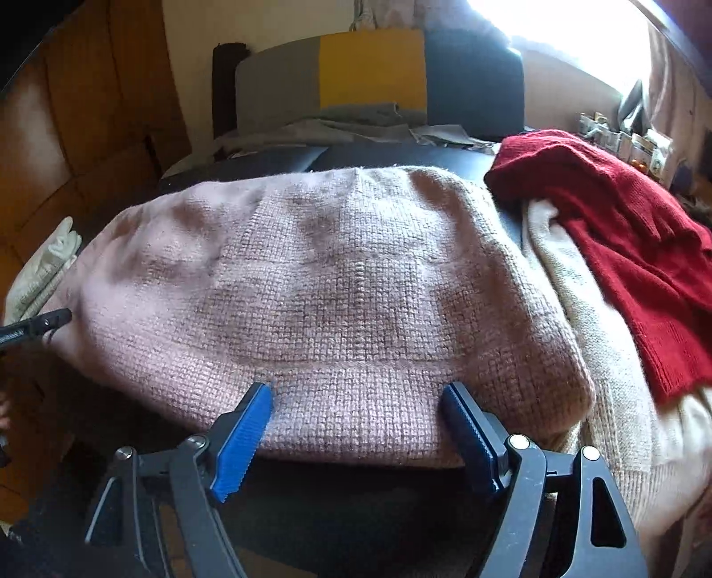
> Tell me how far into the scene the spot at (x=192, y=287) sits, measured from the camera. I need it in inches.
I'd say 6 inches.
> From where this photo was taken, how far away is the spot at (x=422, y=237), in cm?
Looks like 18 centimetres.
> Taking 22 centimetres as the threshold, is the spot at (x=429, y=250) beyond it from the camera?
No
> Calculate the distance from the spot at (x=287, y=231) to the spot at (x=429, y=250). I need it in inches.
I'd say 4 inches.
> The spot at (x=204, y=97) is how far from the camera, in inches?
Its depth is about 36 inches.
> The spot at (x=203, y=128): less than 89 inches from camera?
Yes
